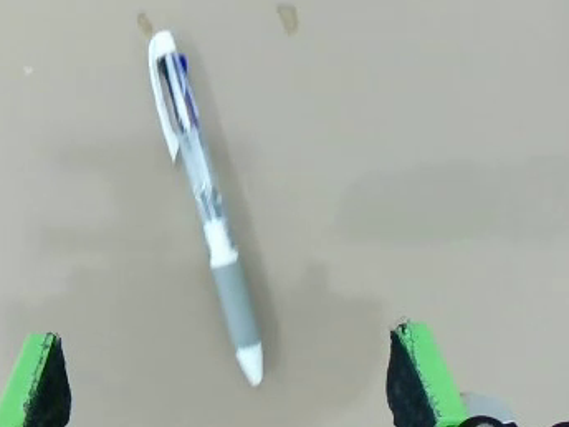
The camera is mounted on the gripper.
Report the depth value at the surface at x=505, y=85. 23.4 centimetres.
What is the depth value of the surface at x=394, y=164? 23.5 centimetres.
distance camera the surface at x=109, y=407 24.0 centimetres.
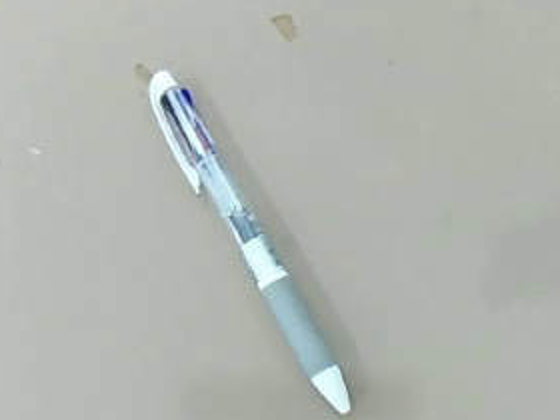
Report the depth value at the loose pen @ x=243, y=237. 25.1 centimetres.
What is the depth value of the surface at x=461, y=67? 25.6 centimetres.
distance camera the surface at x=159, y=181 27.0 centimetres.
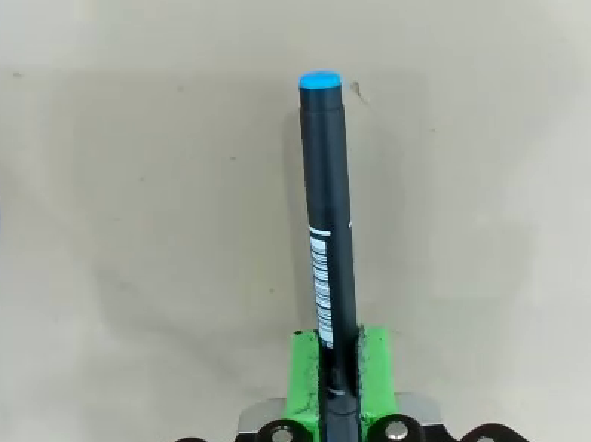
Report the depth value at the dark pen @ x=327, y=227. 12.3 centimetres.
What is the depth value of the surface at x=278, y=229? 14.7 centimetres.
distance camera the surface at x=496, y=254 15.2 centimetres.
